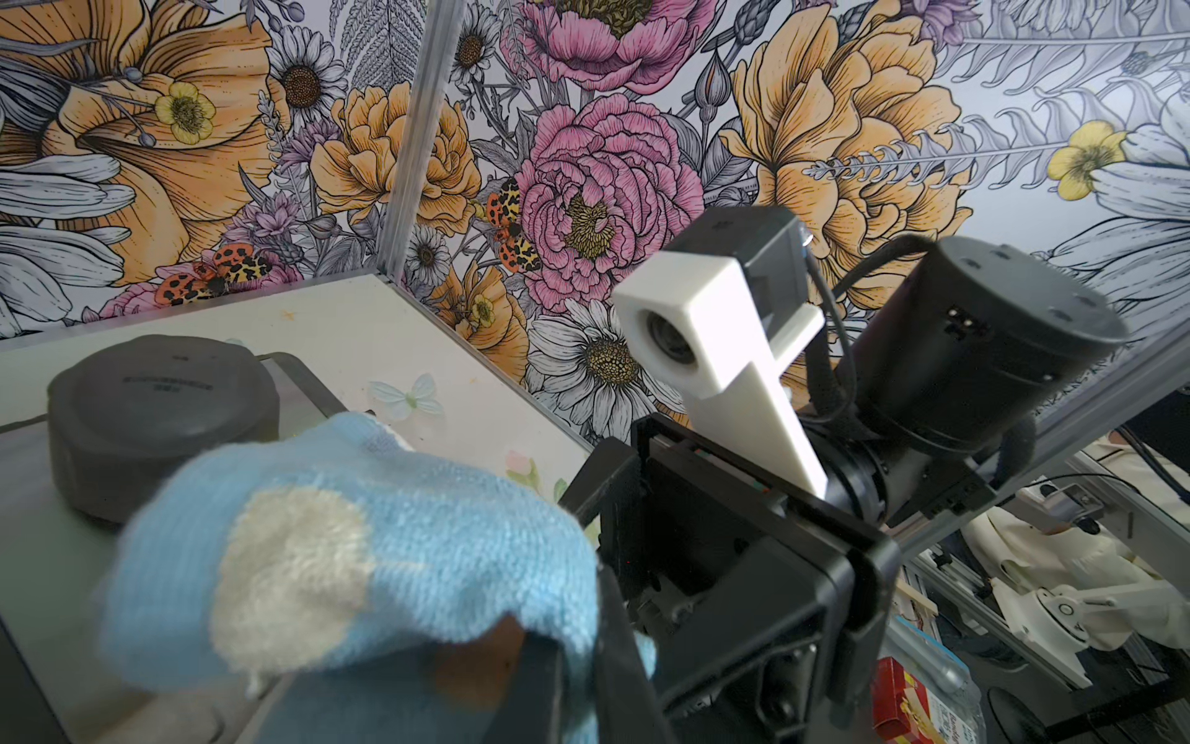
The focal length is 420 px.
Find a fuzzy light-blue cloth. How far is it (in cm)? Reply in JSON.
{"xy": [324, 551], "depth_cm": 7.1}
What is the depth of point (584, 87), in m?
0.64
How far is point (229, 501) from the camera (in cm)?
7.7
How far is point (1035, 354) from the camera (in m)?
0.13
